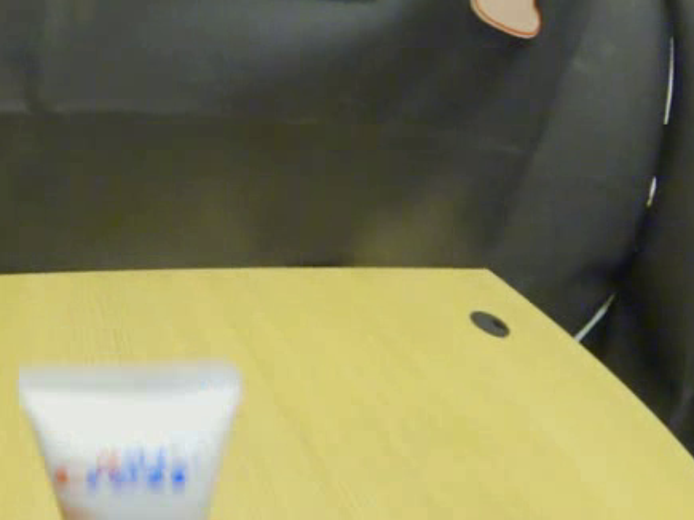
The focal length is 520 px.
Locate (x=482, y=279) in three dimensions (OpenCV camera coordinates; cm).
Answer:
(22.3, 2.9, 79.8)

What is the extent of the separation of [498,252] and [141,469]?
80.0 cm

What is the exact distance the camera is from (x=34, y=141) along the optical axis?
0.43m

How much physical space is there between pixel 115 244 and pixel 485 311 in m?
0.49

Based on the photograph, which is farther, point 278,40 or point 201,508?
point 278,40

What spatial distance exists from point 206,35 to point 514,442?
53.9 centimetres

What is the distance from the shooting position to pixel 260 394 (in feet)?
1.27

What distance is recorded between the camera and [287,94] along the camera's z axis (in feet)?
1.78

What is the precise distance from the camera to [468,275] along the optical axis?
803mm

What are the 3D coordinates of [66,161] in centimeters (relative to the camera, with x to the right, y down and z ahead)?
(-28.1, -12.5, 45.8)

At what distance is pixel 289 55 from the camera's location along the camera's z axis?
522 mm

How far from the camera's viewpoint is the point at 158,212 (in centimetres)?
53.2

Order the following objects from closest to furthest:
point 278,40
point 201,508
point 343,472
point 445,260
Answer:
point 201,508, point 343,472, point 278,40, point 445,260

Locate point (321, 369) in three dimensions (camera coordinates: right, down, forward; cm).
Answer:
(-2.0, 11.0, 44.7)

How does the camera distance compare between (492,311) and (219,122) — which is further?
(492,311)

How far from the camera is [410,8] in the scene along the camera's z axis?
0.56 metres

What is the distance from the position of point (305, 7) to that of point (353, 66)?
0.313 feet

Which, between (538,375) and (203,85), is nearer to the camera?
(203,85)

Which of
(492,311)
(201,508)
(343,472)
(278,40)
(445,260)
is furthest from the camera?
(445,260)

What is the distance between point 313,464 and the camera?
334mm

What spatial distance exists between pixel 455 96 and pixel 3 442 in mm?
665

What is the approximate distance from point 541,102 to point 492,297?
13.72 inches

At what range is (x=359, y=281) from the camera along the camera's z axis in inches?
25.66
